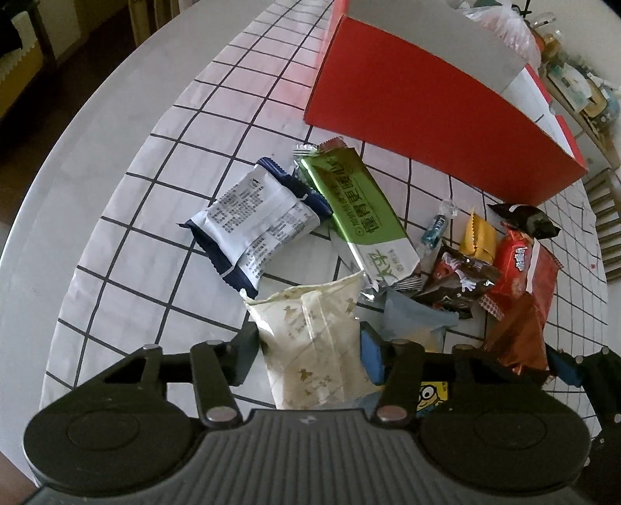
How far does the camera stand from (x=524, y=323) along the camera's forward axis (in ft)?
0.543

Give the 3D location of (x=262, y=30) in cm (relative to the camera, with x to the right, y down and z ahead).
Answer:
(-5.3, -27.6, 26.8)

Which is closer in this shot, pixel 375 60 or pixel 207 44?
pixel 375 60

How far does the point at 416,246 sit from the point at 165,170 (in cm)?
19.5

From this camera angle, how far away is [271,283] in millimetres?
179

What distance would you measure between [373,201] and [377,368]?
0.122 metres

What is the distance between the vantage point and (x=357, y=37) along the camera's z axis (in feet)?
0.458

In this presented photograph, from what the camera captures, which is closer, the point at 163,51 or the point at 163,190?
the point at 163,190

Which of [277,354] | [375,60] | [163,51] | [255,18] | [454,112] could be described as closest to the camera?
[277,354]

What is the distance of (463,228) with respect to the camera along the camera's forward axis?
23.4 centimetres

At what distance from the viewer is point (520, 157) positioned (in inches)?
7.63

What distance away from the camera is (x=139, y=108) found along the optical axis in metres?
0.197

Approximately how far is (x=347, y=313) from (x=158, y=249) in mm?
121

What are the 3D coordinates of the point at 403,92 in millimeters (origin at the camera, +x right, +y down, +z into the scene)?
(69, -118, 174)

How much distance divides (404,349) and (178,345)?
0.125 metres

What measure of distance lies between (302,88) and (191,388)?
10.33 inches

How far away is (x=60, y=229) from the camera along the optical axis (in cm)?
15.2

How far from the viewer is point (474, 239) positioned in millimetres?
208

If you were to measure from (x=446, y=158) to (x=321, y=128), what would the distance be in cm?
11.5

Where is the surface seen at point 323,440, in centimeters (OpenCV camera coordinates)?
(0.3, 3.7, 5.2)

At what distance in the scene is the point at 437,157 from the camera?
23.1 centimetres

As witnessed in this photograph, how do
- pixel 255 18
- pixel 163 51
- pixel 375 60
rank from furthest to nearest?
pixel 255 18 > pixel 163 51 > pixel 375 60

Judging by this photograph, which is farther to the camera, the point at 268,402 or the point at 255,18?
the point at 255,18
